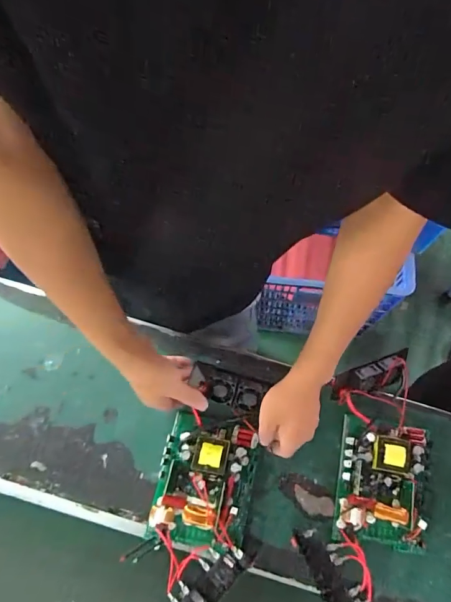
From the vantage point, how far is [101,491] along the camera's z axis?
50.8cm

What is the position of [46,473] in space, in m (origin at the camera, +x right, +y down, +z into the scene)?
(-0.245, 0.239, 0.523)

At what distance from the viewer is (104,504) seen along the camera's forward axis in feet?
1.646

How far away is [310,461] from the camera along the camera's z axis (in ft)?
1.659

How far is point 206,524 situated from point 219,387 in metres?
0.171

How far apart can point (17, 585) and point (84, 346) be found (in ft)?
2.119

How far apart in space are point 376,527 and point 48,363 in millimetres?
518

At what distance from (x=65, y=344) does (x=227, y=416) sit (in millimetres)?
266

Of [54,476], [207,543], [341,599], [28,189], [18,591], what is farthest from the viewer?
[18,591]

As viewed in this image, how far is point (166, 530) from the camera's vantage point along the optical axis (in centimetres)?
47.9

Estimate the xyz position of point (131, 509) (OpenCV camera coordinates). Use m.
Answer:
(-0.126, 0.281, 0.497)

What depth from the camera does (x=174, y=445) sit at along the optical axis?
52.2cm

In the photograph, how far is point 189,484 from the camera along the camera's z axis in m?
0.498

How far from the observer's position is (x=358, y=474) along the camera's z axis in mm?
476

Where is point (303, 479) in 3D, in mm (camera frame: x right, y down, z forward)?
(107, 247, 498)

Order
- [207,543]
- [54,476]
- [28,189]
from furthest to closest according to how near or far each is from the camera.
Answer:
[54,476]
[207,543]
[28,189]

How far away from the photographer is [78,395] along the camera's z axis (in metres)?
0.558

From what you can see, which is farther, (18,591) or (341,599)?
(18,591)

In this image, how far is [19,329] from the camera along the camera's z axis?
1.966ft

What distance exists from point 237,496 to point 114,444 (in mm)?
186

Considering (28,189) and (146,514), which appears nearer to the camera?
(28,189)

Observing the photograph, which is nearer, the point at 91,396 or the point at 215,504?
the point at 215,504

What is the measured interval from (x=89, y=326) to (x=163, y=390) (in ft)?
0.411
